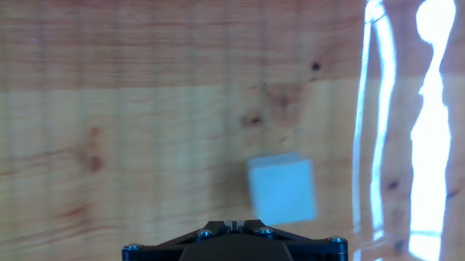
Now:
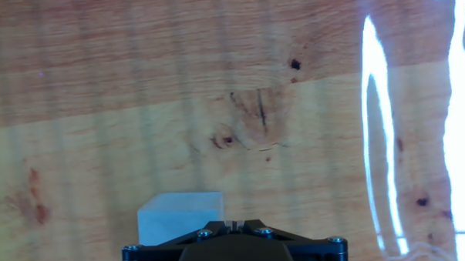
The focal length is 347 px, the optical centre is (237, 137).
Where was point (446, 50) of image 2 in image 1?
[425, 70]
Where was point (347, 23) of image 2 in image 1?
[357, 41]
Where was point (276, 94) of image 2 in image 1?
[297, 88]
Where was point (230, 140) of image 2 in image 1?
[256, 121]
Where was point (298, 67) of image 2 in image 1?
[317, 69]
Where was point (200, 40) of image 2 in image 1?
[244, 39]
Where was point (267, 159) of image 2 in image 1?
[283, 139]
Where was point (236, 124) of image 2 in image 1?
[263, 109]
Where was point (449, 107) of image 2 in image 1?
[420, 114]
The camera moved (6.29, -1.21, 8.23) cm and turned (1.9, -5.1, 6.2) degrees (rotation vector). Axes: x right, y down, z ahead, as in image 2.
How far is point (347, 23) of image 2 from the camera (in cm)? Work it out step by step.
In image 1: (357, 41)
Lens distortion: small
Without the rotation = (357, 41) rotated by (-1.9, 5.1, -6.2) degrees = (380, 36)
Disparity in x = 380 − 347 = 33 px
Pixels from centre = 380 − 237 = 143 px
Depth = (focal length × move right − pixels from centre × move ahead) ÷ disparity = (347 × 6.29 − 143 × 8.23) ÷ 33 = (2182.63 − 1176.89) ÷ 33 = 1005.74 ÷ 33 = 30.5 cm
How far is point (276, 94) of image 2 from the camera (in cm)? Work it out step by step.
In image 1: (297, 88)
Lens distortion: small
Without the rotation = (297, 88) rotated by (-1.9, 5.1, -6.2) degrees = (324, 91)
Disparity in x = 324 − 276 = 48 px
Pixels from centre = 324 − 237 = 87 px
Depth = (focal length × move right − pixels from centre × move ahead) ÷ disparity = (347 × 6.29 − 87 × 8.23) ÷ 48 = (2182.63 − 716.01) ÷ 48 = 1466.62 ÷ 48 = 30.6 cm
